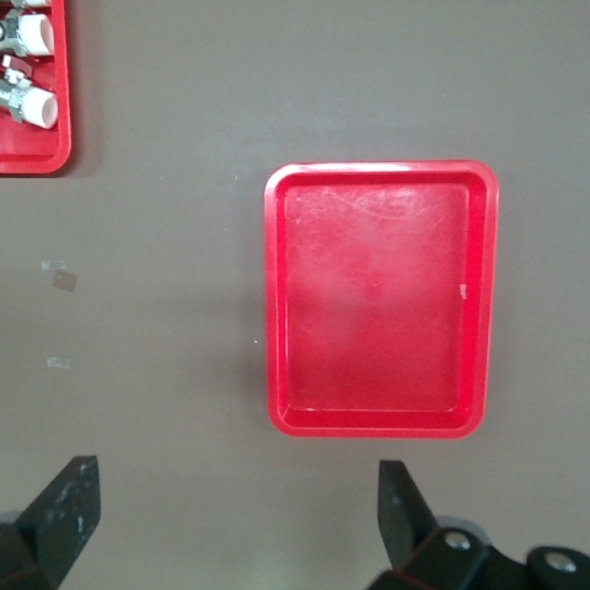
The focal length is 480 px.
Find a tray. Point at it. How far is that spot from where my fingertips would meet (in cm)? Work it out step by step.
Where the fingertips would meet: pixel (243, 470), depth: about 16.4 cm
Tray: pixel (382, 248), depth: about 57.4 cm
Ahead = object depth - fingertip depth = 57.4 - 16.4 = 41.0 cm
Right of the fingertips: about 14.1 cm
Down from the fingertips: about -11.8 cm
Straight-line distance = sqrt(ahead^2 + right^2 + down^2) = sqrt(41.0^2 + 14.1^2 + (-11.8)^2) = 44.9 cm
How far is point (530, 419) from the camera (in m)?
0.60
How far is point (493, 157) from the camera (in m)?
0.55
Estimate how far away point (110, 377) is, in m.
0.63
